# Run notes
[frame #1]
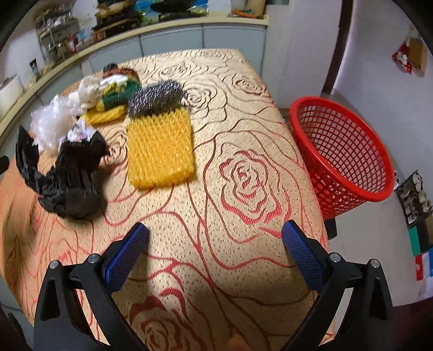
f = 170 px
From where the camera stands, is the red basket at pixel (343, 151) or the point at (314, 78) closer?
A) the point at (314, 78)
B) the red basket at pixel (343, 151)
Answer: B)
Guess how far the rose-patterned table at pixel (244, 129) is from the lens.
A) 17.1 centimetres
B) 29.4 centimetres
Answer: A)
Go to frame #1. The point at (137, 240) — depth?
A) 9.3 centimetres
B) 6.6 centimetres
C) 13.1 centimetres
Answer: A)
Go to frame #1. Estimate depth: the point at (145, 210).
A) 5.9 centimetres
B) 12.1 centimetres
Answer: B)
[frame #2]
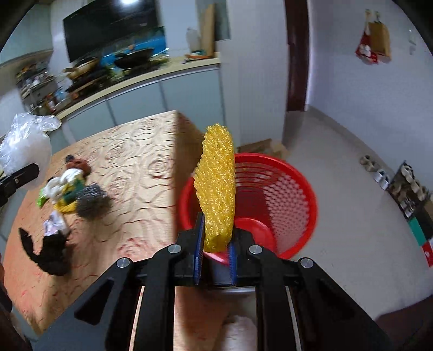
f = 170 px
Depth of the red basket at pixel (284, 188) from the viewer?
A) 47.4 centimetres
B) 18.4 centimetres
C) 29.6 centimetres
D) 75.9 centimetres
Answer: C)
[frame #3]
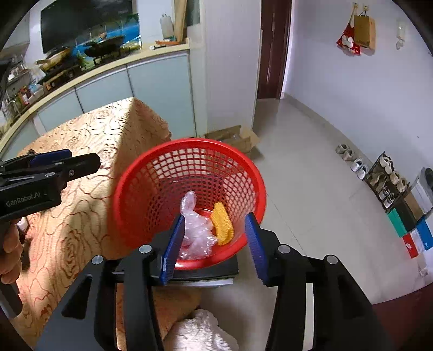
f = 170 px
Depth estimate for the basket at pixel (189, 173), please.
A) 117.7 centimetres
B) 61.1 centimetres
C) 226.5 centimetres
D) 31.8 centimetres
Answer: D)
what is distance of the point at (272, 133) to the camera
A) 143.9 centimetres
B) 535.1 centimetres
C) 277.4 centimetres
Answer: A)
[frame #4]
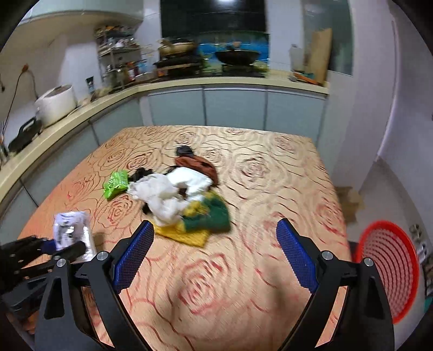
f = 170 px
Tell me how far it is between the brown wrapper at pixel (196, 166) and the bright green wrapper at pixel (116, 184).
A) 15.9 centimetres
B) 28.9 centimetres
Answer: A)
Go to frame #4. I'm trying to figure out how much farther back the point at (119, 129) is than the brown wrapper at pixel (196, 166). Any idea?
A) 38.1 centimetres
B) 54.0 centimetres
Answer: B)
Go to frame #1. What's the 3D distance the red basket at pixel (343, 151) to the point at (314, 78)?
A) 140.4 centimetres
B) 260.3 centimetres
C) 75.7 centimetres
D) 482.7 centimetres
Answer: C)
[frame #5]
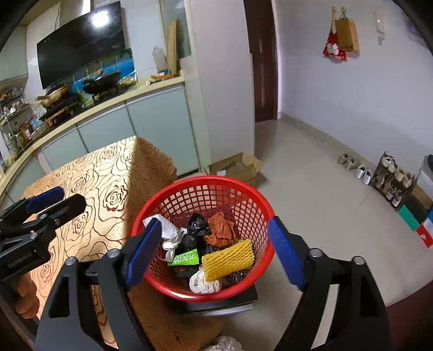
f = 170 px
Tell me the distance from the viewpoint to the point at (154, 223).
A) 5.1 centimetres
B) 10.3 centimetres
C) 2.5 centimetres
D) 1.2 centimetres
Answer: B)
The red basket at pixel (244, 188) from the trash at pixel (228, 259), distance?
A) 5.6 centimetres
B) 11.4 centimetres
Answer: B)
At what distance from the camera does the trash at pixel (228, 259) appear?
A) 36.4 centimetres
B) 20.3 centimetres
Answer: B)
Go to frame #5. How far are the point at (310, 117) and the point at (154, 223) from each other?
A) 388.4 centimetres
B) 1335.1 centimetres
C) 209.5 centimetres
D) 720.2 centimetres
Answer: C)
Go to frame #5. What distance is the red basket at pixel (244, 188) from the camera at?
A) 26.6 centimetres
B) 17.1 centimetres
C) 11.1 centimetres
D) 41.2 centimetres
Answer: A)
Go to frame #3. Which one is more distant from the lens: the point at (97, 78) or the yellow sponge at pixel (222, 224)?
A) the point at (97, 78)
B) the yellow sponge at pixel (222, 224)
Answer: A)
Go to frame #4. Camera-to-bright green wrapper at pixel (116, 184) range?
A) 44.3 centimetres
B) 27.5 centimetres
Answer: B)
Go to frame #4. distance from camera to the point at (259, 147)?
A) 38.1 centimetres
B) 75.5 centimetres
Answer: A)
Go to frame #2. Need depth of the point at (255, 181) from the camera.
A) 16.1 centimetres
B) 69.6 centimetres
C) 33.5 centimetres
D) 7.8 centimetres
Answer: C)
